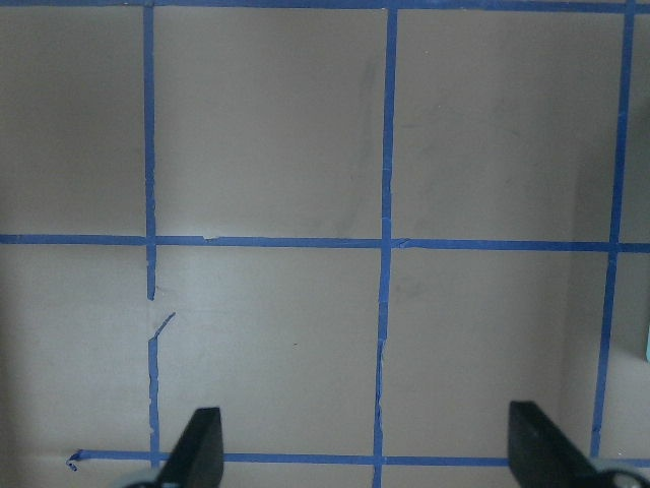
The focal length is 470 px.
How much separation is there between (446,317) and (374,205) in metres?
0.143

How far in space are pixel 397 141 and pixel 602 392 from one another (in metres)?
0.355

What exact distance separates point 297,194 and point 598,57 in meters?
0.337

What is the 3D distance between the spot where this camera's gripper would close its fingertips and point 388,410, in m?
0.381

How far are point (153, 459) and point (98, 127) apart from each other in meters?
0.364

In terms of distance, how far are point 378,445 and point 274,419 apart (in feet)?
0.389

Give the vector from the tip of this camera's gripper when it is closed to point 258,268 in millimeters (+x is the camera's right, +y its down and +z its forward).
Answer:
(-88, -30, 339)

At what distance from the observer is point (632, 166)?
485 millimetres

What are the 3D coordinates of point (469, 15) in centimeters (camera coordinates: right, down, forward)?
(13.9, -22.6, 47.0)

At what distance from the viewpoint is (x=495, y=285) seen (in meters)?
0.500

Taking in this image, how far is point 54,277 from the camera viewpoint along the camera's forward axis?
500 millimetres

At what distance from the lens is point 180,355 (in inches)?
20.05

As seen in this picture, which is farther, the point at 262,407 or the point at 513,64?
the point at 262,407

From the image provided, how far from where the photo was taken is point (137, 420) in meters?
0.518

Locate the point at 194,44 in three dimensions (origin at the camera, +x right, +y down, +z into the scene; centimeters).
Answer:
(-13.8, -19.8, 47.3)

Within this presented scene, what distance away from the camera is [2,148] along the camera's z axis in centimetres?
48.5

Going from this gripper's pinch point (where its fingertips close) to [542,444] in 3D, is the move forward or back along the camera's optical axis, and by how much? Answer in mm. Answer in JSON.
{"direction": "back", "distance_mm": 37}

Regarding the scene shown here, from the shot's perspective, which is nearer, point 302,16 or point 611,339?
point 302,16

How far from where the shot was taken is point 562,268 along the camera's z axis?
49.8cm

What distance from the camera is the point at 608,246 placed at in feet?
1.622

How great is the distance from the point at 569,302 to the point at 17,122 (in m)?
0.608

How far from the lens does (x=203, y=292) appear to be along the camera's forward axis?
502 mm

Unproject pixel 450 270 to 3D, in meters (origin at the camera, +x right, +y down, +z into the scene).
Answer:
(0.127, 0.032, 0.499)

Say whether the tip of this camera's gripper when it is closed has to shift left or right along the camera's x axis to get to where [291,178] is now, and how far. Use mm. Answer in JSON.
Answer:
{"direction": "left", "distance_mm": 52}
